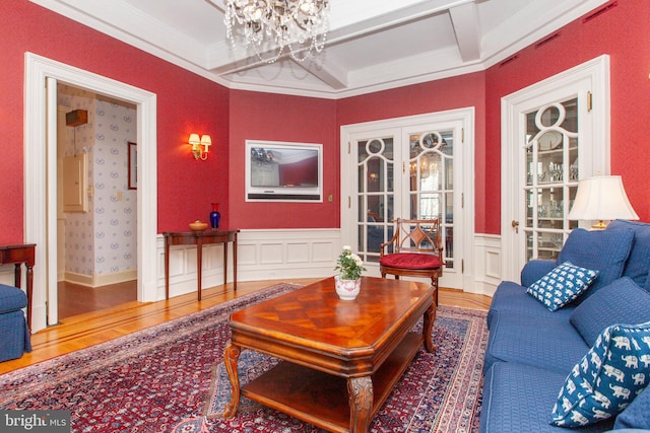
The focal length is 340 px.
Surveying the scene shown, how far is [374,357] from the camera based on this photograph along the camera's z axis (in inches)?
53.5

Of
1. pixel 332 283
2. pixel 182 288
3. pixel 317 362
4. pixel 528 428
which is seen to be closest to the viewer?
pixel 528 428

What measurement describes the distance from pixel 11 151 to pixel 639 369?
3754 mm

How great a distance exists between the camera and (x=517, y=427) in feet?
3.13

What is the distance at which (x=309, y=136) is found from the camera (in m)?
5.04

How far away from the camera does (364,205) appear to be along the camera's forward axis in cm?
495

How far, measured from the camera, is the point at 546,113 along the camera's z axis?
131 inches

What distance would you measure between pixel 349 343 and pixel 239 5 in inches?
91.8

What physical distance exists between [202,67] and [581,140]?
13.4ft

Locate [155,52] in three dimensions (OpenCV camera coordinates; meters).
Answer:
(-1.82, -1.77, 3.71)

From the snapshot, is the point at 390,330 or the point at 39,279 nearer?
the point at 390,330

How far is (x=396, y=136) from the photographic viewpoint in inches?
182

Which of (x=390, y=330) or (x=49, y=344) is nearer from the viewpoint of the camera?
(x=390, y=330)

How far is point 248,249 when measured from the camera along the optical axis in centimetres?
476

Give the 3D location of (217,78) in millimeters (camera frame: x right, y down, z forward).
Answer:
(-1406, -1812, 4516)

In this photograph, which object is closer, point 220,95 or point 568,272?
point 568,272

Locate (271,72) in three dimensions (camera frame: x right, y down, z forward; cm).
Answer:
(-72, -194, 463)

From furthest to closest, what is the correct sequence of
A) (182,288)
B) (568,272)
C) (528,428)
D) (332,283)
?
(182,288)
(332,283)
(568,272)
(528,428)

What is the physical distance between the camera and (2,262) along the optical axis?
242 cm

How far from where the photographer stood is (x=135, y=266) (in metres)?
5.02

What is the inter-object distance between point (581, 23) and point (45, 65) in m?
4.46

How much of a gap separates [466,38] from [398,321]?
3.21 meters

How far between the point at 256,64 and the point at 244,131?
3.13ft
